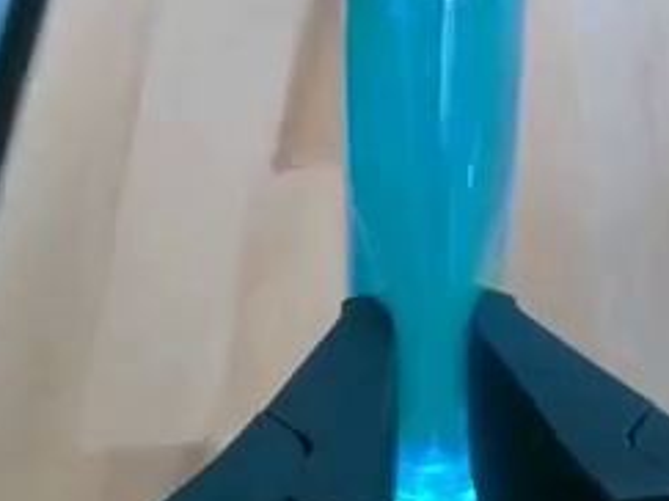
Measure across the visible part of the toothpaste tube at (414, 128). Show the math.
Actual span ~ 2.0 cm
Endpoints: (345, 128), (516, 128)
Span in pixels = 516 - 345 = 171 px
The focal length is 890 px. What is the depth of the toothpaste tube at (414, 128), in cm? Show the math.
Distance = focal length * actual span / span in pixels = 890 * 2.0 / 171 = 10.4 cm
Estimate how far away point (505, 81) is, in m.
0.10
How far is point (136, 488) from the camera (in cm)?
20.4
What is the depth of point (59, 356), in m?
0.23
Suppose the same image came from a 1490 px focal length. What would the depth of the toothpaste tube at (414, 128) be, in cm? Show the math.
Distance = focal length * actual span / span in pixels = 1490 * 2.0 / 171 = 17.4 cm
